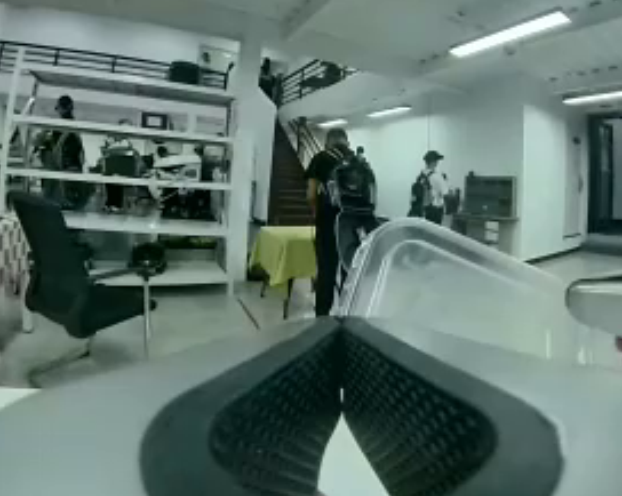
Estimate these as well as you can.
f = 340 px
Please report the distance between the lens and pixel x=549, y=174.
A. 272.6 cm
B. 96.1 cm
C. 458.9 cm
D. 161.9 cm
C
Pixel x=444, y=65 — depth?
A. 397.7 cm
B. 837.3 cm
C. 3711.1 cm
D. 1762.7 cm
A
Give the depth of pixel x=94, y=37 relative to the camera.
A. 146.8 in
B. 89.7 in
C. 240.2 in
C
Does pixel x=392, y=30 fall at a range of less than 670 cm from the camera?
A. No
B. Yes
B
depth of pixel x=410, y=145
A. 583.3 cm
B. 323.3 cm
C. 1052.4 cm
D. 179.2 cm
A
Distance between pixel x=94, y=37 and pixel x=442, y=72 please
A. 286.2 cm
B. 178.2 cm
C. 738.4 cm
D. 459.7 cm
C
